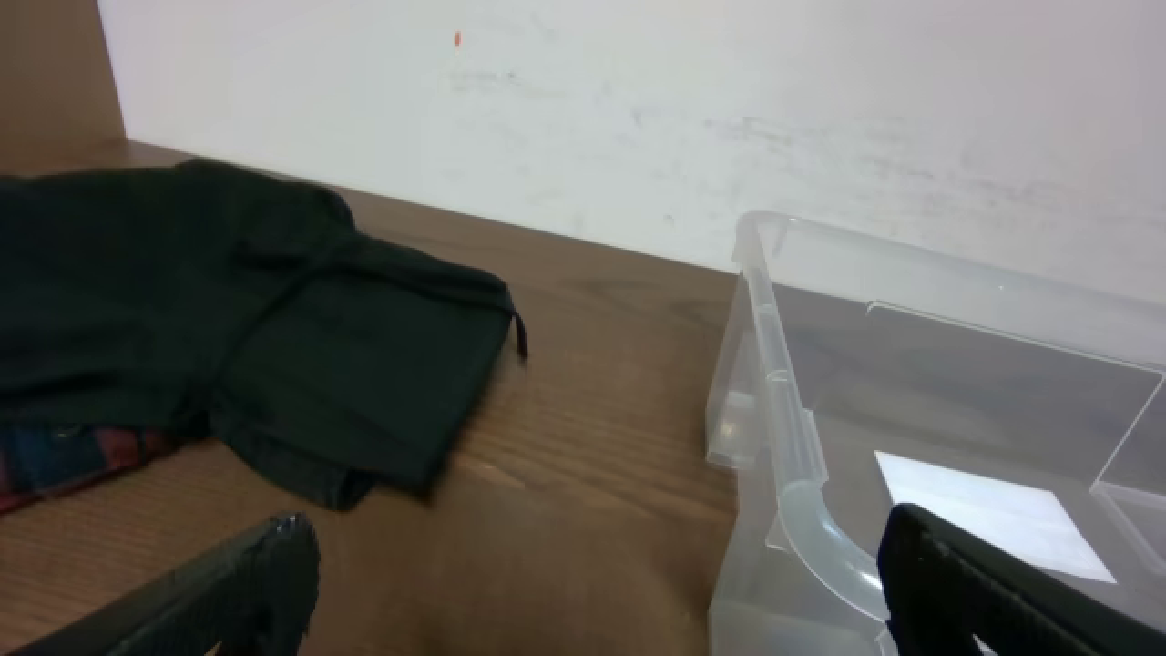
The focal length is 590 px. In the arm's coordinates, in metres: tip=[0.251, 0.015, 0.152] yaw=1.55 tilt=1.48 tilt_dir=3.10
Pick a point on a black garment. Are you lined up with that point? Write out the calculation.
Black garment: at (212, 316)
Spot straight below the gripper: below the image
Offset right in the image ≈ -0.169 m
Offset up in the image ≈ 0.189 m
Image right, in the arm's axes = (cos(yaw), sin(yaw)) = (cos(1.55), sin(1.55)) = (0.021, 1.000)
Image up, in the arm's axes = (-sin(yaw), cos(yaw)) = (-1.000, 0.021)
Move = offset right × image right + offset up × image up = -0.169 × (0.021, 1.000) + 0.189 × (-1.000, 0.021) = (-0.193, -0.165) m
Goal = tip + move = (0.251, 0.015) + (-0.193, -0.165) = (0.058, -0.150) m
Distance to move = √((-0.193)² + (-0.165)²) = 0.254 m
Lined up (within 0.02 m)? 0.254 ≥ 0.02, so no
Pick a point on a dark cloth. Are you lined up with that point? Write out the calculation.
Dark cloth: at (59, 458)
Spot straight below the gripper: below the image
Offset right in the image ≈ -0.207 m
Offset up in the image ≈ 0.127 m
Image right, in the arm's axes = (cos(yaw), sin(yaw)) = (cos(1.55), sin(1.55)) = (0.021, 1.000)
Image up, in the arm's axes = (-sin(yaw), cos(yaw)) = (-1.000, 0.021)
Move = offset right × image right + offset up × image up = -0.207 × (0.021, 1.000) + 0.127 × (-1.000, 0.021) = (-0.131, -0.204) m
Goal = tip + move = (0.251, 0.015) + (-0.131, -0.204) = (0.120, -0.189) m
Distance to move = √((-0.131)² + (-0.204)²) = 0.242 m
Lined up (within 0.02 m)? 0.242 ≥ 0.02, so no
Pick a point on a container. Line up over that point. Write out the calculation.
Container: at (908, 354)
Spot straight below the gripper: below the image
Offset right in the image ≈ 0.239 m
Offset up in the image ≈ 0.264 m
Image right, in the arm's axes = (cos(yaw), sin(yaw)) = (cos(1.55), sin(1.55)) = (0.021, 1.000)
Image up, in the arm's axes = (-sin(yaw), cos(yaw)) = (-1.000, 0.021)
Move = offset right × image right + offset up × image up = 0.239 × (0.021, 1.000) + 0.264 × (-1.000, 0.021) = (-0.259, 0.245) m
Goal = tip + move = (0.251, 0.015) + (-0.259, 0.245) = (-0.008, 0.260) m
Distance to move = √((-0.259)² + 0.245²) = 0.357 m
Lined up before moving (within 0.02 m)? 0.357 ≥ 0.02, so no
